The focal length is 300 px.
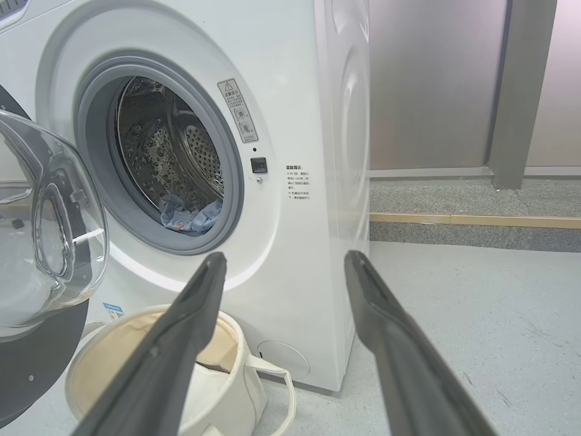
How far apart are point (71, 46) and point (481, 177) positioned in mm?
1284

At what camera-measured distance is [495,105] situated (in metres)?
1.042

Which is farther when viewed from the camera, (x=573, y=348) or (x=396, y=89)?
(x=396, y=89)

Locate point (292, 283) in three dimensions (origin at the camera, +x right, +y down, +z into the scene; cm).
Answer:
(0.2, 10.4, 47.7)

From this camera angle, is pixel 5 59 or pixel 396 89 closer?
pixel 5 59

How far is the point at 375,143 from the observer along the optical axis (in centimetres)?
122.2

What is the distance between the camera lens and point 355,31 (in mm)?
498

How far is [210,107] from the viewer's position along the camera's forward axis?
0.406m

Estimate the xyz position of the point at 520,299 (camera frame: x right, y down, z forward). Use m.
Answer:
(0.600, 0.213, 0.771)

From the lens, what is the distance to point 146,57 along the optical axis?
1.336ft

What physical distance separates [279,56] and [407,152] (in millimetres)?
998

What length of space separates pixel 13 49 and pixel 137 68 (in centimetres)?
24.7

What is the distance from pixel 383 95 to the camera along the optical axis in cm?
113.0

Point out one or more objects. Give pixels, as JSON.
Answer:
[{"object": "blue sticker", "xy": [112, 311]}]

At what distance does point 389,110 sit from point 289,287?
0.934 metres

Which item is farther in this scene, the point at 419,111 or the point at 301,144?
the point at 419,111

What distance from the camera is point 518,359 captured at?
62.1cm

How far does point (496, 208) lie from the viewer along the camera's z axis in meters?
0.977
